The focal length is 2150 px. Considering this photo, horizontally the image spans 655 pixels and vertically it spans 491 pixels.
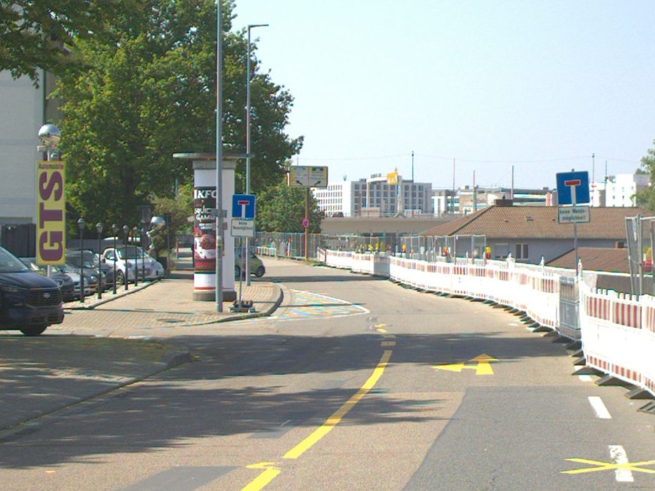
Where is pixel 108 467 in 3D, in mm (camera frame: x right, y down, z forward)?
(-1624, 1635, 15924)

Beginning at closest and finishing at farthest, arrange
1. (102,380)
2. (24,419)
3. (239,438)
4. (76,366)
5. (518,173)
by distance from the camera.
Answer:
(239,438)
(24,419)
(102,380)
(76,366)
(518,173)

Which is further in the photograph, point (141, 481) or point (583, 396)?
point (583, 396)

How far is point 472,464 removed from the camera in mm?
15564

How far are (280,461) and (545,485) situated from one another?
2.59m

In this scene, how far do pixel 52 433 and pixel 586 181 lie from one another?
21223mm

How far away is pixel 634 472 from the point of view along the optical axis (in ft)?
49.5

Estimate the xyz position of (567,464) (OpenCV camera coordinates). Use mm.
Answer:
(1762, 1598, 15733)

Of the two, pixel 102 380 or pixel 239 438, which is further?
pixel 102 380

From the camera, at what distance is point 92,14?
116ft

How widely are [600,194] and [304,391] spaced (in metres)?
15.4

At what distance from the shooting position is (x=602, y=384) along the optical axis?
25.5m

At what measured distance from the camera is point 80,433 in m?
19.5

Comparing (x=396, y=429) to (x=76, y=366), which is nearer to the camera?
(x=396, y=429)

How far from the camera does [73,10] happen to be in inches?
1377

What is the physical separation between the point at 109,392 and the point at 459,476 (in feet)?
35.2

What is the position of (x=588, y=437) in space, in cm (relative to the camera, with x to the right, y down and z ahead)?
(220, 161, 1811)

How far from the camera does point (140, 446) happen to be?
17.9 meters

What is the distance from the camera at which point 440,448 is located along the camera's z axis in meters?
17.0

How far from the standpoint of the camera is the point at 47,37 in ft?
120

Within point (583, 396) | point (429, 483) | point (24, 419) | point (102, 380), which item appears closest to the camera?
point (429, 483)

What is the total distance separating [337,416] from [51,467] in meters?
4.94

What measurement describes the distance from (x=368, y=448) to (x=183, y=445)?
167 cm
